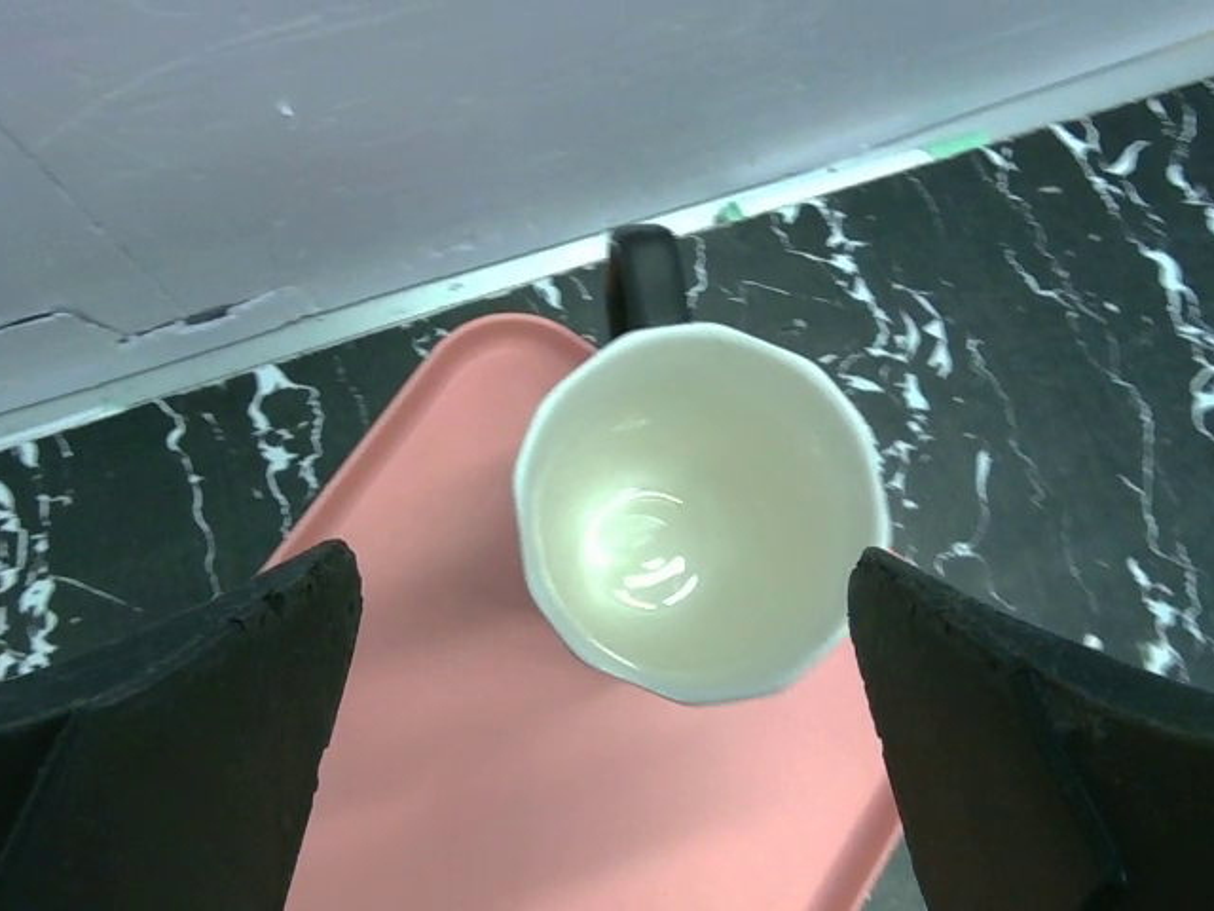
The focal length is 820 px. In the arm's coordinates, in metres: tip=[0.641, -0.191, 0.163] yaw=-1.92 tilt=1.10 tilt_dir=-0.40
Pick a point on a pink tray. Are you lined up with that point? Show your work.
Pink tray: at (532, 788)
Going straight down, the gripper lands at: (570, 604)
Offset right in the picture: about -0.011 m
Offset up in the picture: about -0.059 m
Picture right, in the arm's axes = (cos(yaw), sin(yaw)) = (cos(-1.92), sin(-1.92)) = (-0.342, -0.940)
Picture up, in the arm's axes = (-sin(yaw), cos(yaw)) = (0.940, -0.342)
Move = offset right * picture right + offset up * picture up = -0.011 * (-0.342, -0.940) + (-0.059) * (0.940, -0.342) = (-0.052, 0.031) m
Goal = tip + move = (0.641, -0.191) + (-0.052, 0.031) = (0.589, -0.160) m
Length of the move = sqrt((-0.052)^2 + 0.031^2) = 0.061 m
Lined up (within 0.02 m)? 0.061 >= 0.02, so no
